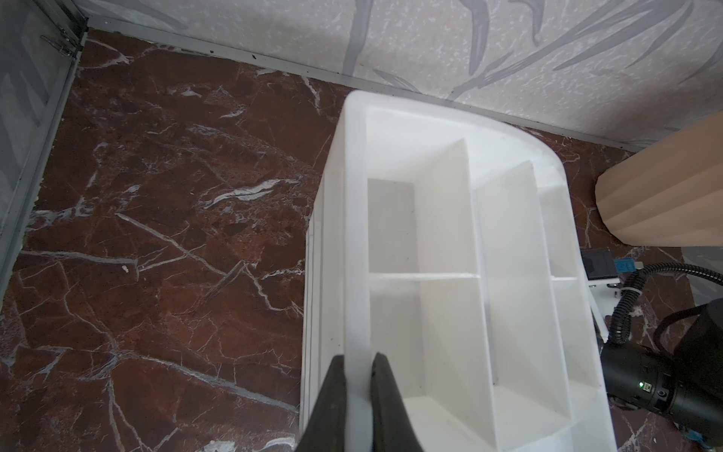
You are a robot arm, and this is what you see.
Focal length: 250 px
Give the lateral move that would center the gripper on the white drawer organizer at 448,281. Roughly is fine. My estimate is 5 centimetres right.
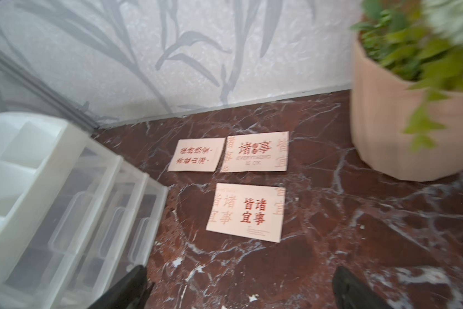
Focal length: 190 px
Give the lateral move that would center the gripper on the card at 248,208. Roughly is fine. My estimate is 2 centimetres right.
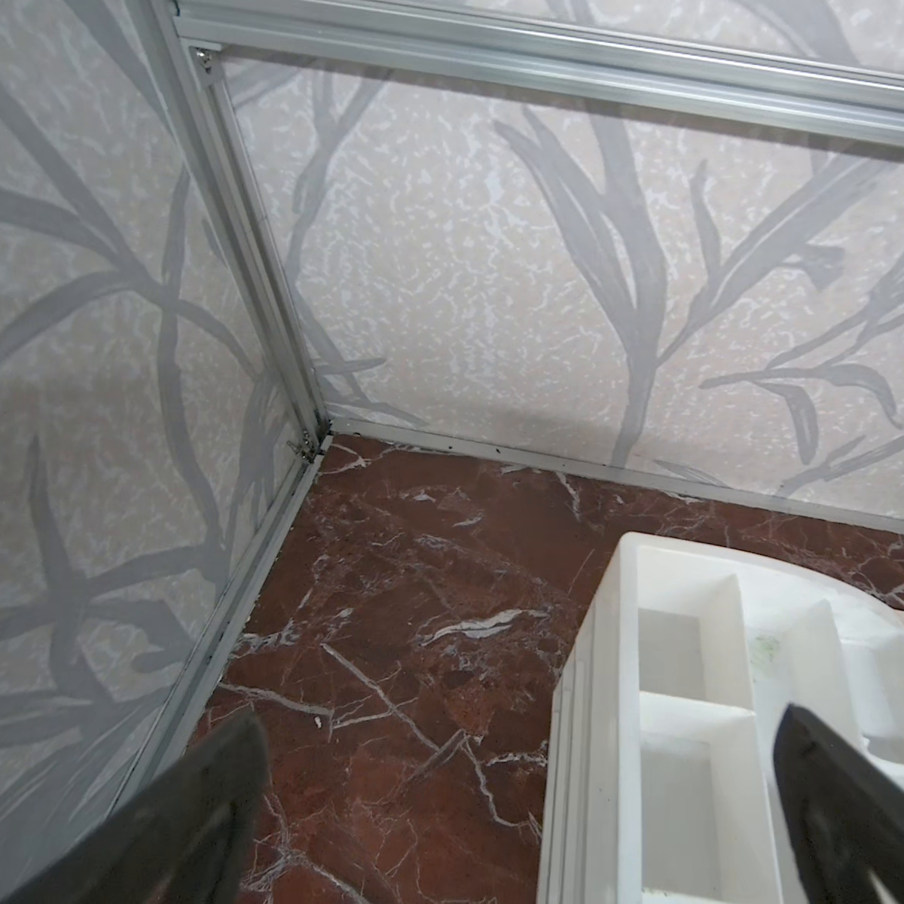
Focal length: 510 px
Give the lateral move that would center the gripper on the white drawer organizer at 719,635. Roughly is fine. My estimate is 11 centimetres right.
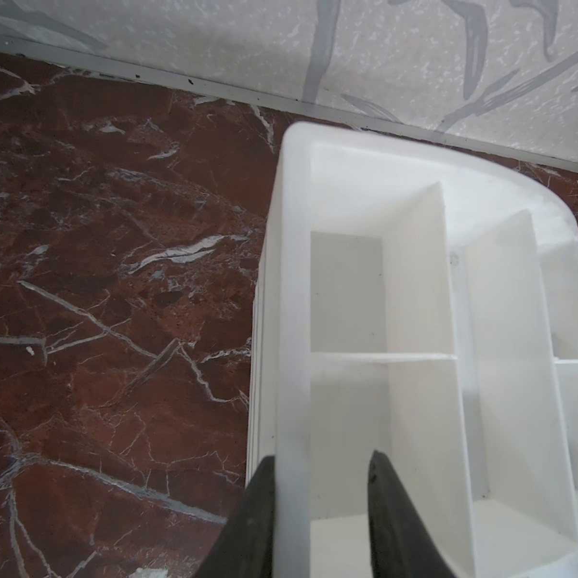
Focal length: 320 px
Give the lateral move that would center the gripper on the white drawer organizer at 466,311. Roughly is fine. My estimate is 8 centimetres right.
